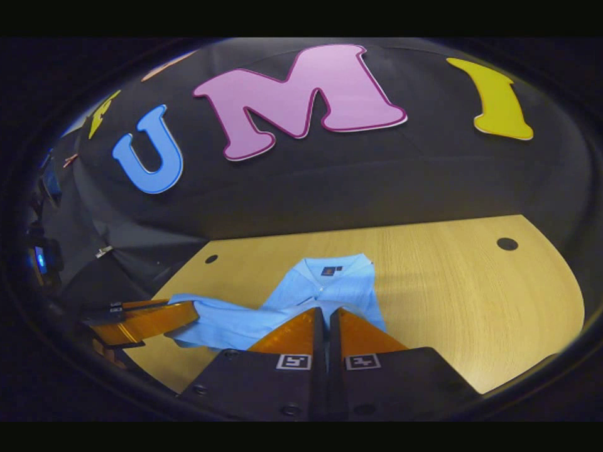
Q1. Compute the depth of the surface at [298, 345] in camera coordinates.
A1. Roughly 3.4 inches from the viewpoint.

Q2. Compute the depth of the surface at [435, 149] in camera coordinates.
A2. Roughly 11.7 inches from the viewpoint.

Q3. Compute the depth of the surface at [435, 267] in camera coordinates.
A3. Roughly 12.6 inches from the viewpoint.

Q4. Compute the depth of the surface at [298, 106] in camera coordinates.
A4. Roughly 12.0 inches from the viewpoint.

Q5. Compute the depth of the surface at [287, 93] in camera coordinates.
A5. Roughly 11.4 inches from the viewpoint.

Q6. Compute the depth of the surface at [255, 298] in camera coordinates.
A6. Roughly 16.5 inches from the viewpoint.

